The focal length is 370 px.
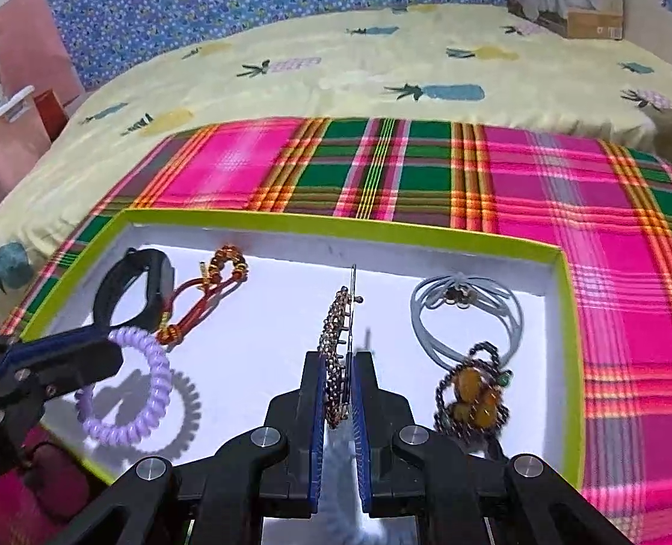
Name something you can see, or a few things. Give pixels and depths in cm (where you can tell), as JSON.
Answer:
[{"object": "grey cord", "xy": [464, 313]}, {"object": "beaded rhinestone bracelet", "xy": [334, 331]}, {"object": "amber pendant", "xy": [476, 397], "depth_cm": 12.1}]

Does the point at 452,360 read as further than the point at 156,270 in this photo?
No

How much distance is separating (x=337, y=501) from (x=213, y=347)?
9.9 centimetres

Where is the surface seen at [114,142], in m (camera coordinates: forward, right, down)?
(0.614, -0.445, -0.262)

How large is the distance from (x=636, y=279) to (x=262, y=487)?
22.2 cm

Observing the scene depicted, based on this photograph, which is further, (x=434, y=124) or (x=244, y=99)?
(x=244, y=99)

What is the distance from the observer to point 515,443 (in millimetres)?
127

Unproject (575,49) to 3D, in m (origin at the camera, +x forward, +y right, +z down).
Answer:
(0.747, 0.684, -0.635)

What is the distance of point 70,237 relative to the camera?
0.917 ft

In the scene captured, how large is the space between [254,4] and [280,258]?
4.147 feet

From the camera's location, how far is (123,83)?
0.978 meters

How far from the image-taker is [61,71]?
98.8 cm

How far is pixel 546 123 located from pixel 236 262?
1.571 ft

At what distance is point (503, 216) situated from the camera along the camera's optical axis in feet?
0.716

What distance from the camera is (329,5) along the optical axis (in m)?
1.070

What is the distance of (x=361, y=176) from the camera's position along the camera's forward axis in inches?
10.50

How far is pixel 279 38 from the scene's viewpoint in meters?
0.965

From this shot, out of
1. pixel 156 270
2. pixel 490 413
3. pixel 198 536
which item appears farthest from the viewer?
pixel 156 270
